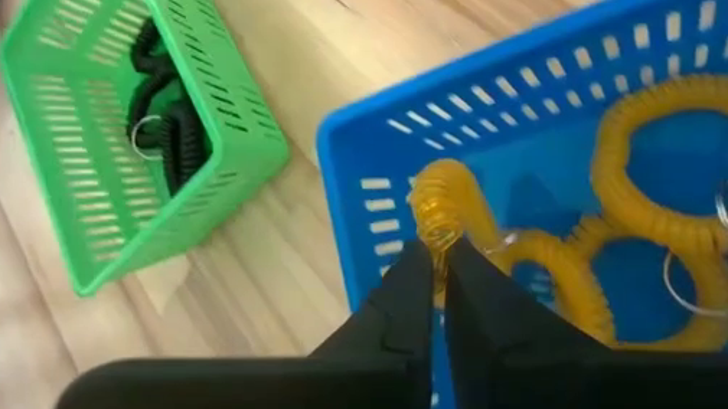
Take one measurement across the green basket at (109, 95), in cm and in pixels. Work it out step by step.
Physical size ≈ 11.6 cm
Opposite edges: (24, 135), (231, 40)
Size in the image = sqrt((231 - 24)^2 + (135 - 40)^2) = 228 px
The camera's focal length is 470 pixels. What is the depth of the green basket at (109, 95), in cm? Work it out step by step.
Distance = focal length * physical size / size in the image = 470 * 11.6 / 228 = 23.9 cm
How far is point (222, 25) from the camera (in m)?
0.24
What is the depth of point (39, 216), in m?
0.34
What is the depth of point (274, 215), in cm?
22.5
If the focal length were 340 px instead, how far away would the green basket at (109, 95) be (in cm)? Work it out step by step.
Distance = focal length * physical size / size in the image = 340 * 11.6 / 228 = 17.3 cm
